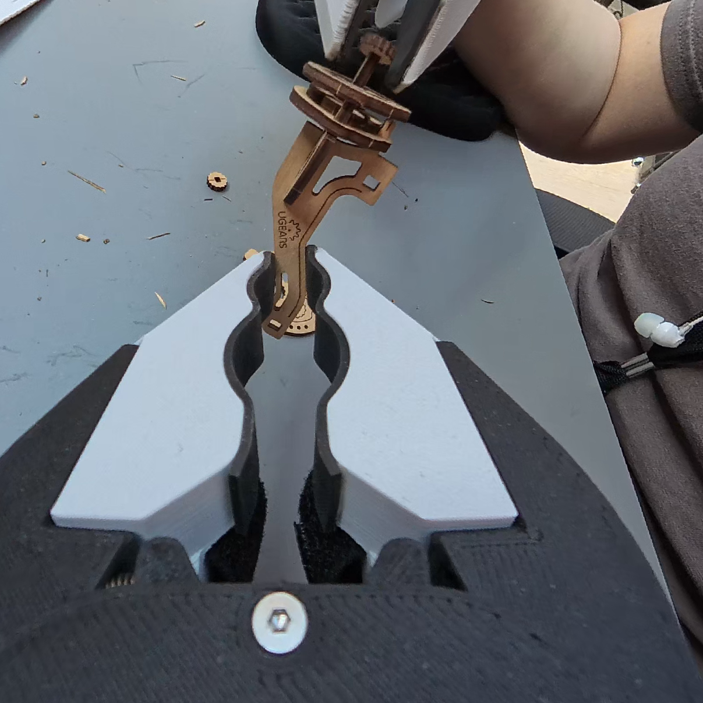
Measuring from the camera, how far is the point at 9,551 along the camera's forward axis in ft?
0.193

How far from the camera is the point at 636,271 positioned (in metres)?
0.289

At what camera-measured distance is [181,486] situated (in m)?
0.068

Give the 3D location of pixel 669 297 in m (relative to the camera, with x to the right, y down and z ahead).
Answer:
(0.167, -0.031, 0.274)

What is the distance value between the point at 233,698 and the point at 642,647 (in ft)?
0.146

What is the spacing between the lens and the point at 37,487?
0.216 feet

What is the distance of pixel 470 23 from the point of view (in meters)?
0.283

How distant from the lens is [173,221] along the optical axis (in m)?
0.194

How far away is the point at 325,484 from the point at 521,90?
13.05 inches

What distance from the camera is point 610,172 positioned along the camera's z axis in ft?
6.593

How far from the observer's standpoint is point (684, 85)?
0.309m

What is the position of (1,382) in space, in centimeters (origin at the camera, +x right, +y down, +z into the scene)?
(-11.5, 1.0, 14.2)

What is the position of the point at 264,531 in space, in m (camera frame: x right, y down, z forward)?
(-0.031, 0.060, 0.165)

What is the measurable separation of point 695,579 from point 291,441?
8.04 inches

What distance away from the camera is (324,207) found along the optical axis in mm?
132

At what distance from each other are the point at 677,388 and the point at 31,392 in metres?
0.289

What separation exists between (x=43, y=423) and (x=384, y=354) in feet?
0.203
